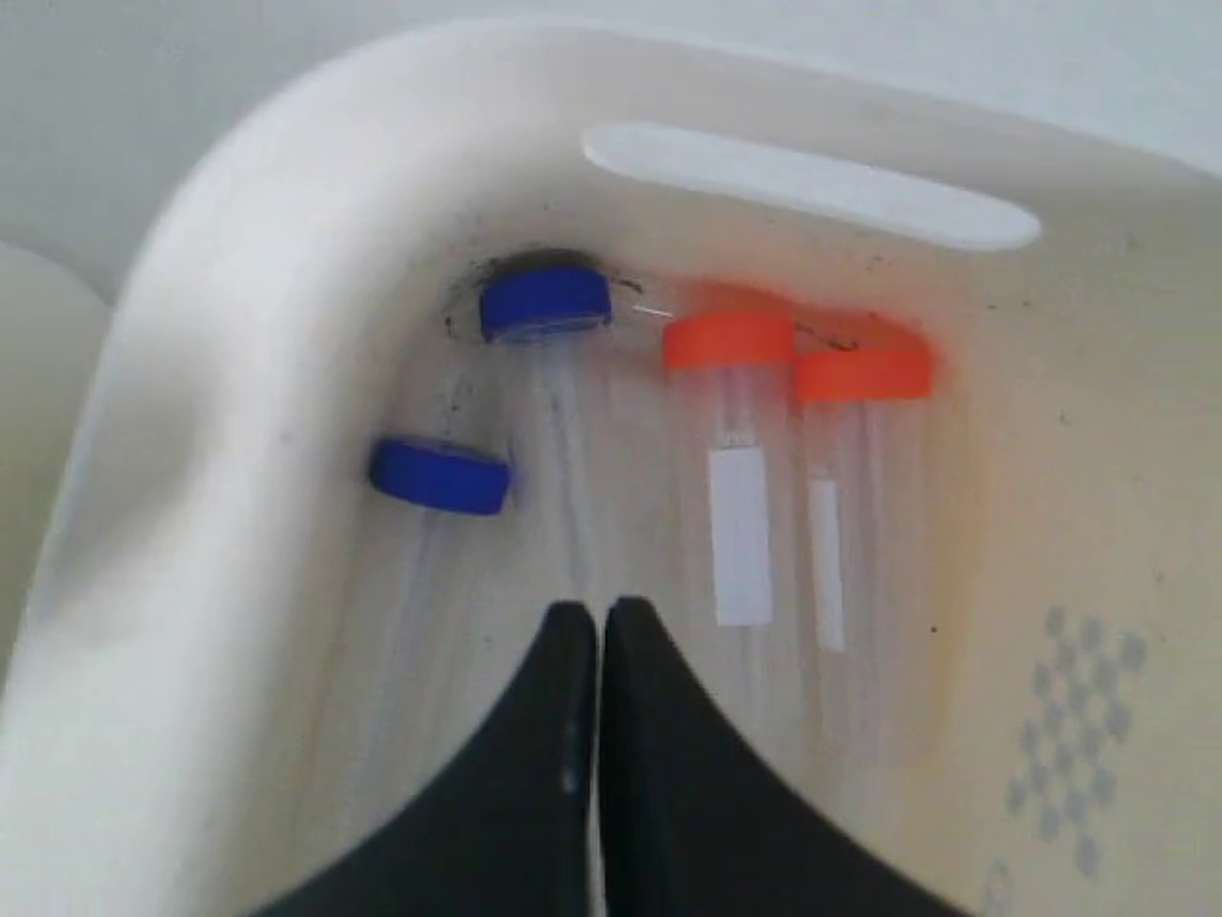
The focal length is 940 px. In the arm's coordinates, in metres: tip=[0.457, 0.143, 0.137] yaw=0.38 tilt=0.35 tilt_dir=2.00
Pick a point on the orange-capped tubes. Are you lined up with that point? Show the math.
Orange-capped tubes: at (730, 341)
Spot straight below the gripper: (606, 528)
Error right in the image: about 0.031 m
Error up in the image: about 0.050 m
Image right, in the arm's axes = (cos(yaw), sin(yaw)) = (cos(0.38), sin(0.38)) = (0.929, 0.371)
Image up, in the arm's axes = (-sin(yaw), cos(yaw)) = (-0.371, 0.929)
Move = error right * image right + error up * image up = 0.031 * (0.929, 0.371) + 0.050 * (-0.371, 0.929) = (0.010, 0.058) m
Target = tip + move = (0.457, 0.143) + (0.010, 0.058) = (0.467, 0.201) m
Length of the move = sqrt(0.010^2 + 0.058^2) = 0.059 m
Lined up (within 0.02 m)? 0.059 >= 0.02, so no
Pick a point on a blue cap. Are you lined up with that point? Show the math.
Blue cap: at (545, 300)
Spot straight below the gripper: (606, 528)
Error right in the image: about -0.016 m
Error up in the image: about 0.058 m
Image right, in the arm's axes = (cos(yaw), sin(yaw)) = (cos(0.38), sin(0.38)) = (0.929, 0.371)
Image up, in the arm's axes = (-sin(yaw), cos(yaw)) = (-0.371, 0.929)
Move = error right * image right + error up * image up = -0.016 * (0.929, 0.371) + 0.058 * (-0.371, 0.929) = (-0.036, 0.048) m
Target = tip + move = (0.457, 0.143) + (-0.036, 0.048) = (0.421, 0.191) m
Length of the move = sqrt((-0.036)^2 + 0.048^2) = 0.060 m
Lined up (within 0.02 m)? 0.060 >= 0.02, so no
